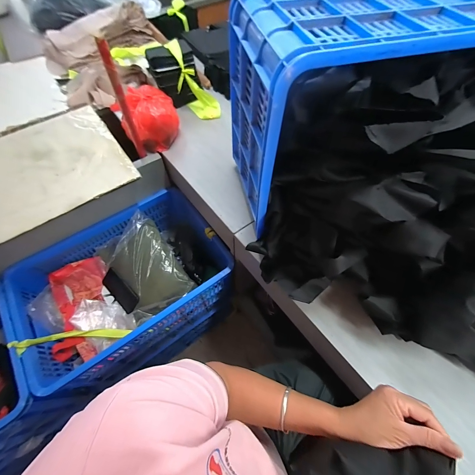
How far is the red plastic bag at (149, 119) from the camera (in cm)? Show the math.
Endpoints: (144, 85), (166, 150)
Real size: about 23.0 cm
Size in pixels = sqrt((166 - 144)^2 + (150 - 85)^2) = 69 px
Focal length: about 240 px
Depth = focal length * real size / size in pixels = 240 * 23.0 / 69 = 80.0 cm
